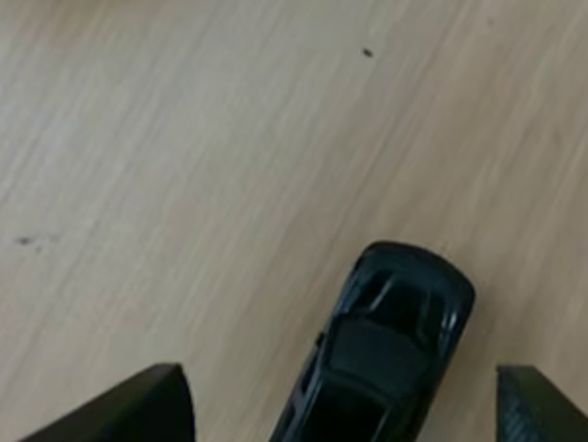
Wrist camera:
The depth of the point at 201,80 is 18.9 centimeters.
Between the point at 92,8 and the point at 561,230, the one that lies farther from the camera is the point at 92,8.
Measured from the camera, the car located at 363,409 is 15.0 centimeters away.
The camera is separated from the point at 476,139 by 16.9 centimeters.
The straight-line distance between the point at 201,80 and the car located at 363,409 is 8.9 centimeters.
The distance from the camera to the point at 306,359 is 17.6 centimeters.
From the camera, the point at 111,219 is more distant than the point at 404,400 by 4.2 centimeters.
